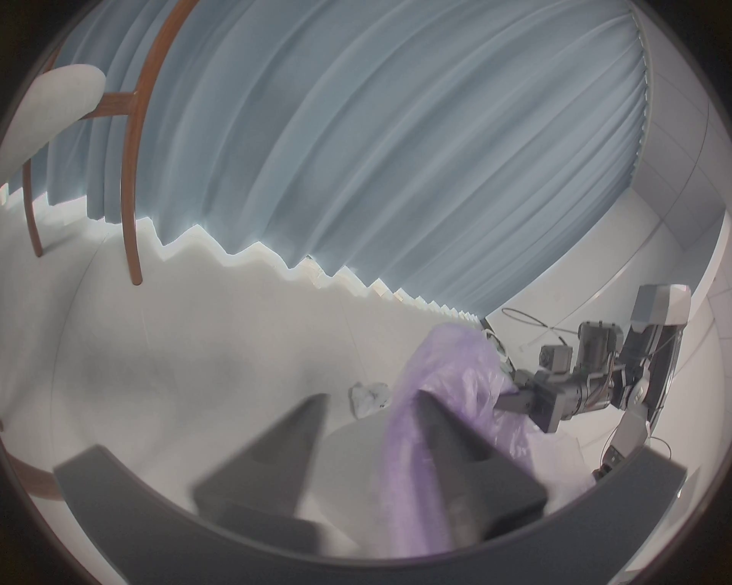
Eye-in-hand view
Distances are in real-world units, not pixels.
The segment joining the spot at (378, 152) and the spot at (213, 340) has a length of 59.9 cm.
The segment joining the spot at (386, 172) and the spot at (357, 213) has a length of 16.2 cm.
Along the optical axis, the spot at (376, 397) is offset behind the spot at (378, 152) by 10.1 cm.
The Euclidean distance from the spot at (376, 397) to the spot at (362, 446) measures 14.2 cm.
